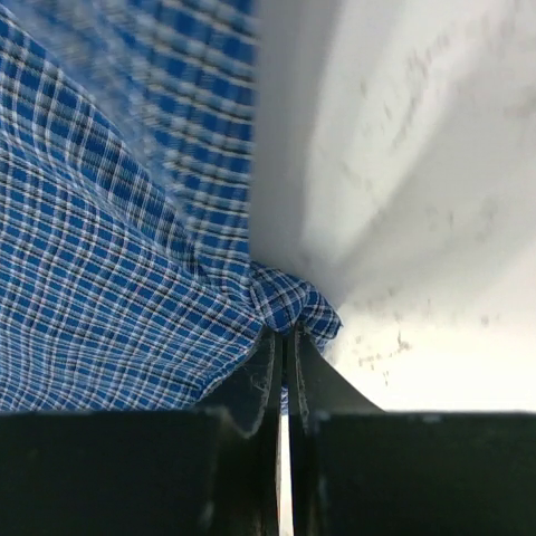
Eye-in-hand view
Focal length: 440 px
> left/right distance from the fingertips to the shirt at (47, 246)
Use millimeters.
left 83
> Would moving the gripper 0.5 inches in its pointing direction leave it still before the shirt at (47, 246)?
yes
